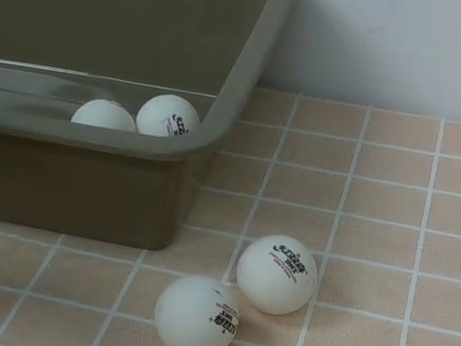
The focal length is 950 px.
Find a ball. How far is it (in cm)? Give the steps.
Location: (196, 316)
Edge pixels: (168, 287), (226, 345)
Size in pixels = sqrt((226 - 168)^2 + (345 - 287)^2) = 82 px
Real size: about 3.9 cm
Depth = focal length * real size / size in pixels = 950 * 3.9 / 82 = 45.2 cm
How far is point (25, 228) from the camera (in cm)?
54.4
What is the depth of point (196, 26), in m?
0.636
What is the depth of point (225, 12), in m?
0.624
